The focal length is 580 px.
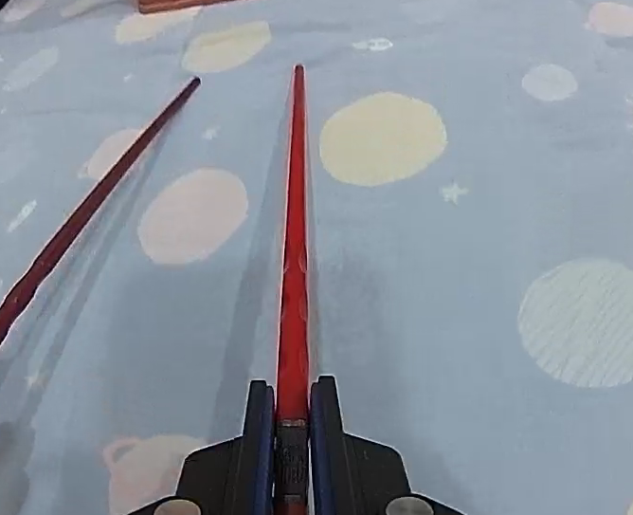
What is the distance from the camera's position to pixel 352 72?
265 mm

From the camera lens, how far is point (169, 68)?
305 millimetres

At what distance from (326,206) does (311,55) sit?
0.333 feet

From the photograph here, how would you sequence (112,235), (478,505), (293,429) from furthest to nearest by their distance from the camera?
1. (112,235)
2. (478,505)
3. (293,429)

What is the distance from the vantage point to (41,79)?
1.118 ft

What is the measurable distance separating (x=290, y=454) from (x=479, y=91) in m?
0.186

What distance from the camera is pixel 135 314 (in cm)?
20.7

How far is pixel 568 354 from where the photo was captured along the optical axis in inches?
6.40

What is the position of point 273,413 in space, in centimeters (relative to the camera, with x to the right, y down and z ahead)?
(-0.8, 2.9, 10.8)

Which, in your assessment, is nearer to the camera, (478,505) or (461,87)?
(478,505)

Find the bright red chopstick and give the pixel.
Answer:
(294, 226)

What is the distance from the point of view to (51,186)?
10.49 inches

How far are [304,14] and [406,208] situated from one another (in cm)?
15.6

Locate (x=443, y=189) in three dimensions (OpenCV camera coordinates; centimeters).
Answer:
(4.6, -2.5, 21.1)

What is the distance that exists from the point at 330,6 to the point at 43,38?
22.6 centimetres

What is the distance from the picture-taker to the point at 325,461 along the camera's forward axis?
3.45 inches

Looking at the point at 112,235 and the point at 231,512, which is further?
the point at 112,235

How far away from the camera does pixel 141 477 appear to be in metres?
0.168
